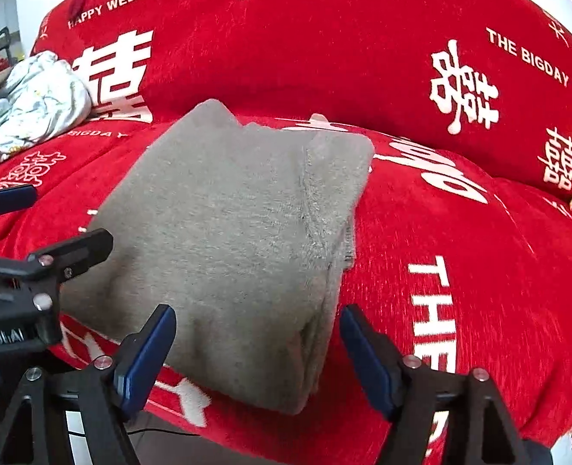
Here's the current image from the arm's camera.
- Give an estimate of the distance between the surface at [329, 266] and the surface at [187, 224]. Answer in a sentence.
- The segment joining the surface at [329, 266] and the surface at [187, 224] has a length of 9.4 cm.
- What's the straight distance from the surface at [103, 431] over to the surface at [368, 255]? Answer in a sentence.
- Going straight from the surface at [103, 431] to the surface at [368, 255] covers 20.9 cm.
- Pick the nearer of the surface at [368, 255] and the surface at [103, 431]. Answer in a sentence.
- Measured from the camera, the closer of the surface at [368, 255] and the surface at [103, 431] is the surface at [103, 431].
- Farther one, the surface at [404, 38] or the surface at [329, 266]? Answer in a sentence.
- Of the pair the surface at [404, 38] and the surface at [329, 266], the one farther out is the surface at [404, 38].
- Please tell me the depth of the surface at [309, 113] as seen from the camera. Answer in a sentence.
- Measured from the camera, the surface at [309, 113] is 51.3 cm away.
- How far away does the surface at [370, 41] sit from the point where this was shot? Answer in a sentence.
- The range from the camera to the surface at [370, 41] is 39.8 cm.
